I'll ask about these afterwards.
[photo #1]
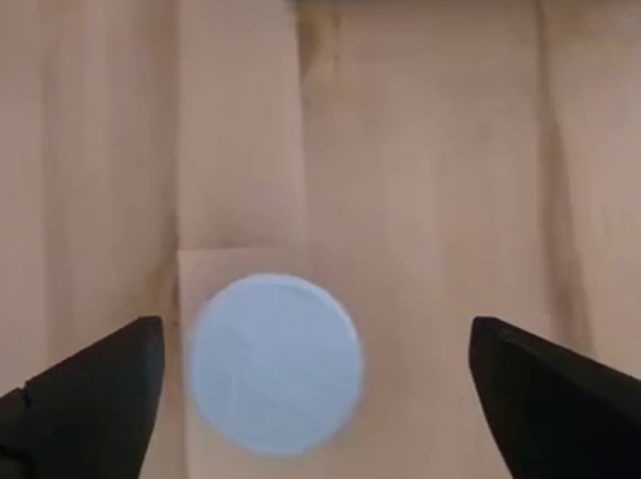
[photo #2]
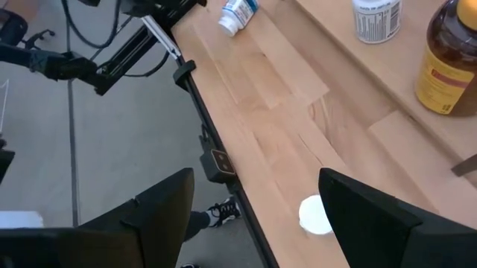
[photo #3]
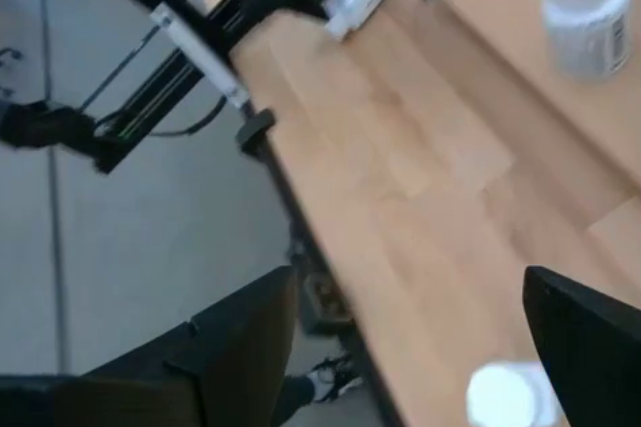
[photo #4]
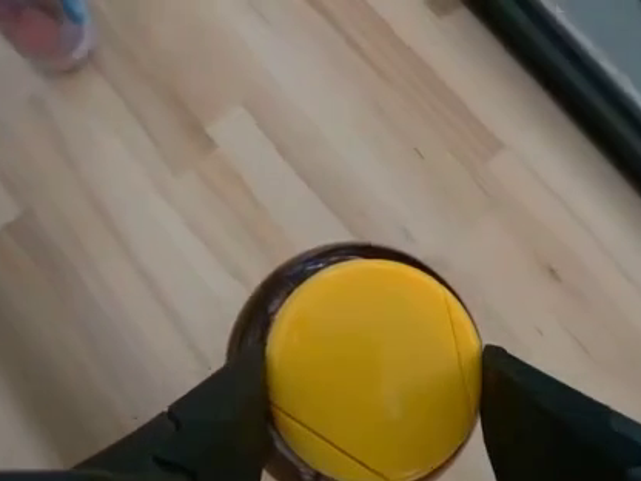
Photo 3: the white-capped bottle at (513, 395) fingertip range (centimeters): 17
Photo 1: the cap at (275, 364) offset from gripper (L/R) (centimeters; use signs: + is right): -1
